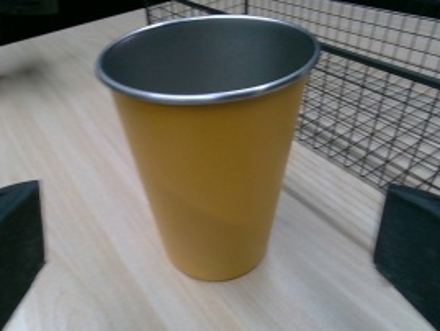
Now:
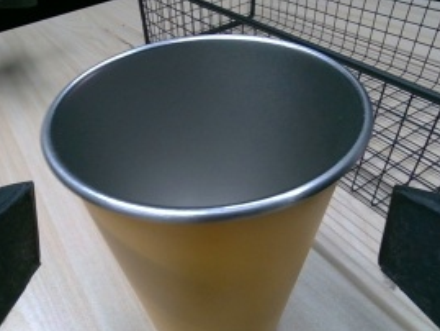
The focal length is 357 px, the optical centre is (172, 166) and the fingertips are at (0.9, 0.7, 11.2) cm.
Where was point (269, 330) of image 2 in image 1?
[260, 249]
